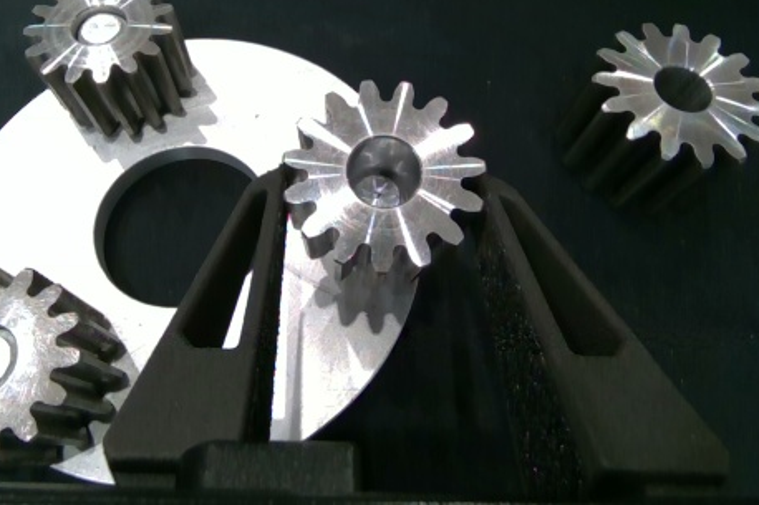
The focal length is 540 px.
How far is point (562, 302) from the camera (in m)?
0.091
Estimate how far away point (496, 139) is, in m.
0.172
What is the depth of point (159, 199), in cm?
15.9
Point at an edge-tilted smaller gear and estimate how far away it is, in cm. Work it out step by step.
Location: (375, 196)
Edge pixels: (301, 173), (460, 180)
Size in the image = √((460 − 301)² + (180 − 173)²) = 159 px
Real size ≈ 3.3 cm
Distance from the camera = focal length × real size / size in the image = 540 × 3.3 / 159 = 11.2 cm
